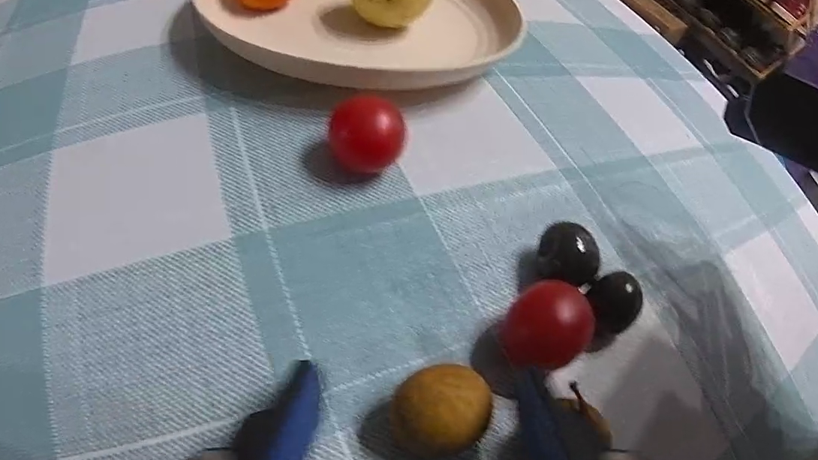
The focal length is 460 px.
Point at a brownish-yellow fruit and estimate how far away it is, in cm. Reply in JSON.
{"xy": [442, 410], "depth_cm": 12.6}
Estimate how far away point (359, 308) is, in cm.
16.7
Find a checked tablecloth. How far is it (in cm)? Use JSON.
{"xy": [55, 233], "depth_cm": 15.0}
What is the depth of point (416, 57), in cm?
26.1
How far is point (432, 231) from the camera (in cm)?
19.5
